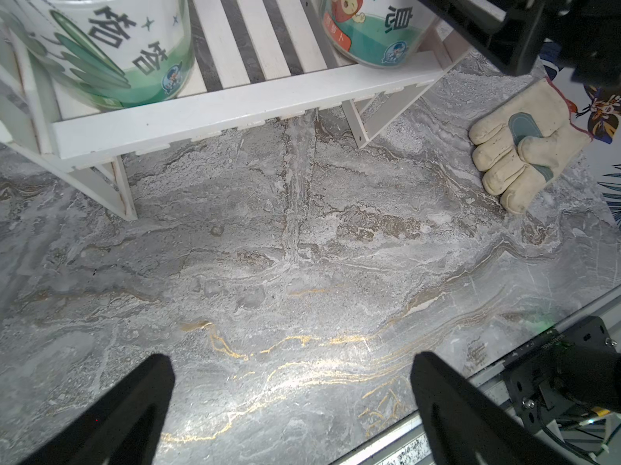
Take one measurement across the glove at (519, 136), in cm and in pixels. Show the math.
Actual size: about 13.4 cm
Opposite edges: (499, 108), (551, 181)
Size in the image = sqrt((551 - 499)^2 + (181 - 108)^2) = 90 px
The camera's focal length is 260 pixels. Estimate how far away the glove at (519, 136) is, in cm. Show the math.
Distance from the camera = focal length * actual size / size in the image = 260 * 13.4 / 90 = 38.7 cm
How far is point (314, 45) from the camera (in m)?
0.200
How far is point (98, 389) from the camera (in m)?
0.232
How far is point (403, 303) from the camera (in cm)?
32.2
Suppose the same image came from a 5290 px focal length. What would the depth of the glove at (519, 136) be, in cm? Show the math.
Distance from the camera = focal length * actual size / size in the image = 5290 * 13.4 / 90 = 787.6 cm
